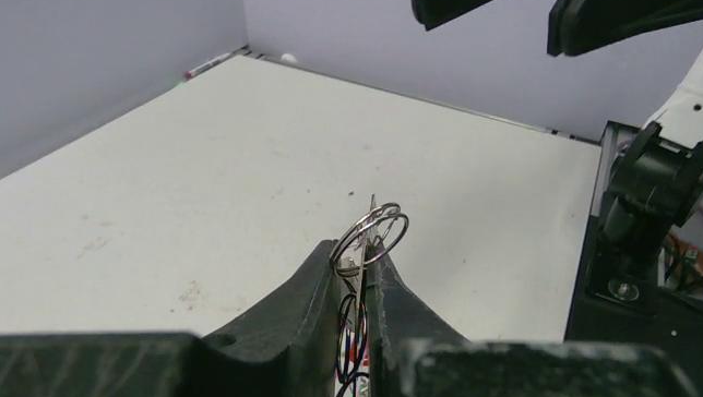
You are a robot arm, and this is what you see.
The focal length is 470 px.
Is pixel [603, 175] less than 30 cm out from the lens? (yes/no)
No.

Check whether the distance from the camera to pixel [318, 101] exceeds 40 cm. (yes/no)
Yes.

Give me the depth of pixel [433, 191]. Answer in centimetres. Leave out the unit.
62.9

